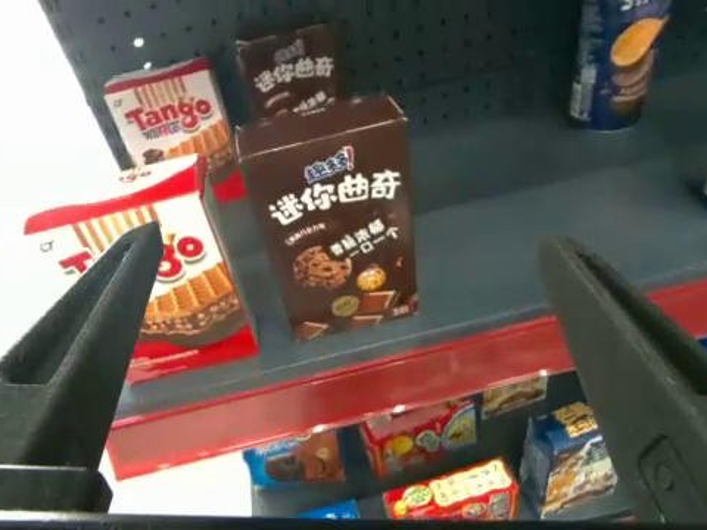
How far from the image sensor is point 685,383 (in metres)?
0.084

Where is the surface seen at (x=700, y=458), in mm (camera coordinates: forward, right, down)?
(75, 51, 29)

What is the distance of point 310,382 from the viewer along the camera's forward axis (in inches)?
12.59

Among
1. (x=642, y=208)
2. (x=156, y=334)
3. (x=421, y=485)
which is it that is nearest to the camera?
(x=156, y=334)

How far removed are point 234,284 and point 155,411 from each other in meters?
0.106

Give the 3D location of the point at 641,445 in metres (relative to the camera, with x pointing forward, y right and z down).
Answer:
(0.088, 0.050, 0.032)

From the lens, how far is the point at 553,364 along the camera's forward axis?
34.2 centimetres

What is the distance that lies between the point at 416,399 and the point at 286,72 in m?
0.309

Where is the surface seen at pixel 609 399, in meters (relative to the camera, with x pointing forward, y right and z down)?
(0.098, 0.050, 0.026)

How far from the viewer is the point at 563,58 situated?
0.548 metres

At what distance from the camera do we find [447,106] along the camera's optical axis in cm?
54.8

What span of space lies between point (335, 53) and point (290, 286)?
25.3 cm

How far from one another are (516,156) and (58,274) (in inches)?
16.46

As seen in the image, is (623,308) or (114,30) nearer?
(623,308)

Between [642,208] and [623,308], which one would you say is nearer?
[623,308]

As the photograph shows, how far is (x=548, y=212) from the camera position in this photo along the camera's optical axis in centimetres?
42.1

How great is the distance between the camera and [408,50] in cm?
50.3

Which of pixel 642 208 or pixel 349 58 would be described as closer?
pixel 642 208

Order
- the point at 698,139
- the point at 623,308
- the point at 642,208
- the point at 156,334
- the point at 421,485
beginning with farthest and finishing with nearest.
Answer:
the point at 421,485, the point at 698,139, the point at 642,208, the point at 156,334, the point at 623,308

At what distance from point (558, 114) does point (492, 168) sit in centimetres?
13.3

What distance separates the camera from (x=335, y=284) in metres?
0.311

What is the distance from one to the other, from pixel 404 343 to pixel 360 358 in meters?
0.032

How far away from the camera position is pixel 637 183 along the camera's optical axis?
1.436 feet
